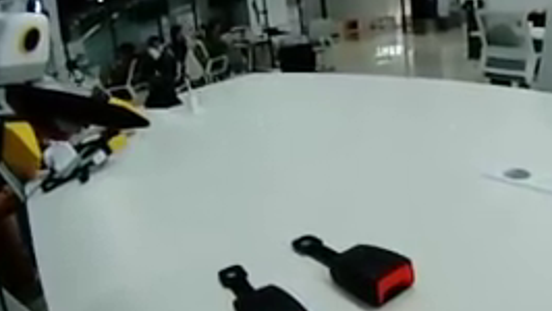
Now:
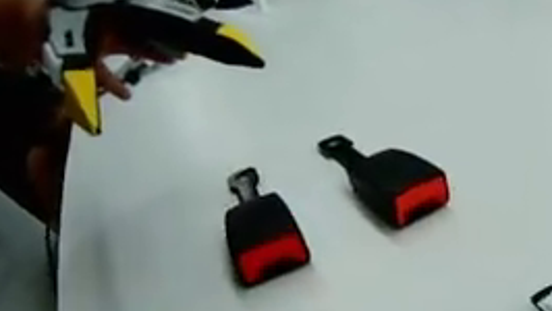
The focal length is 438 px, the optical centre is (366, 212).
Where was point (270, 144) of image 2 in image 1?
[245, 242]
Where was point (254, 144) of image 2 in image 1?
[230, 242]
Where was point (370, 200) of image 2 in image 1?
[350, 286]
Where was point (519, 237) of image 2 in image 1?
[472, 301]
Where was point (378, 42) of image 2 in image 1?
[316, 146]
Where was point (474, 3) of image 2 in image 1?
[394, 104]
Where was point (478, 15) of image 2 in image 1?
[400, 117]
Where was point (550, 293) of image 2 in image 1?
out of view
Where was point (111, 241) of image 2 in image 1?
out of view
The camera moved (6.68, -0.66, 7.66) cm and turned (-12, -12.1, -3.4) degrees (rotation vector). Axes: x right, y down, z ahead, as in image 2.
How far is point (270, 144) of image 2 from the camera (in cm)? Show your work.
Same point in image 1: (245, 242)
Lens distortion: small
Without the rotation = (245, 242) rotated by (12, 12.1, 3.4) degrees = (341, 146)
Shift in x = 341 - 270 = 71 px
Pixels from centre = 341 - 366 = -25 px
Depth = (focal length * move right - pixels from centre * move ahead) / shift = (438 * 6.68 - (-25) * 7.66) / 71 = (2925.84 - (-191.5)) / 71 = 3117.34 / 71 = 43.9 cm
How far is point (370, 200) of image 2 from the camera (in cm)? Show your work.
Same point in image 1: (350, 286)
Lens distortion: small
Without the rotation = (350, 286) rotated by (12, 12.1, 3.4) degrees = (442, 195)
Shift in x = 442 - 370 = 72 px
Pixels from centre = 442 - 366 = 76 px
Depth = (focal length * move right - pixels from centre * move ahead) / shift = (438 * 6.68 - 76 * 7.66) / 72 = (2925.84 - 582.16) / 72 = 2343.68 / 72 = 32.6 cm
